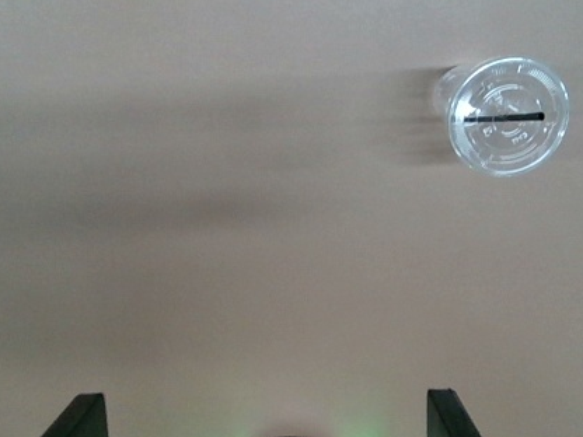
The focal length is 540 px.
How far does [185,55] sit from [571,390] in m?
0.625

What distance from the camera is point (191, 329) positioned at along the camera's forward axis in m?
0.675

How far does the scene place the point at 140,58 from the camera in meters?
0.559

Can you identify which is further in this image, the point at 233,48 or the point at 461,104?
the point at 233,48

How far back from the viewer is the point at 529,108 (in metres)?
0.428

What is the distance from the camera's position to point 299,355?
2.242 ft

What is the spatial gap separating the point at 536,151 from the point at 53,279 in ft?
1.793

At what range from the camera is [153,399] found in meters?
0.714

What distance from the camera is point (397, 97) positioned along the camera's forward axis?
0.567 metres

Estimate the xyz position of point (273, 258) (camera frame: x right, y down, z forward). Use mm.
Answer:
(-20, 46, 637)

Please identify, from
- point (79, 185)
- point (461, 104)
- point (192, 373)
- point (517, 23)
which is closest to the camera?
point (461, 104)

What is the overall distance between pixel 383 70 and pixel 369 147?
83 mm

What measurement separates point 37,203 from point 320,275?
335 millimetres

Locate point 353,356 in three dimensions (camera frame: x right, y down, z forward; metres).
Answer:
(0.078, 0.172, 0.682)

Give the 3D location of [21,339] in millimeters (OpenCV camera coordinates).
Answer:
(-337, 151, 687)

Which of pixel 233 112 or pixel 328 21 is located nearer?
pixel 328 21

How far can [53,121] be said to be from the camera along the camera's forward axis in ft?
1.923

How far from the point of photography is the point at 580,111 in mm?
565

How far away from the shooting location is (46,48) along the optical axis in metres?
0.559

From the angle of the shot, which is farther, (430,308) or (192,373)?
(192,373)

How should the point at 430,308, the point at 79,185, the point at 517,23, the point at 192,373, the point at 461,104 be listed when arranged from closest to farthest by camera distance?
1. the point at 461,104
2. the point at 517,23
3. the point at 79,185
4. the point at 430,308
5. the point at 192,373

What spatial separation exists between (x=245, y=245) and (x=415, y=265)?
0.199 m

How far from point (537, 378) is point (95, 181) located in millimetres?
592
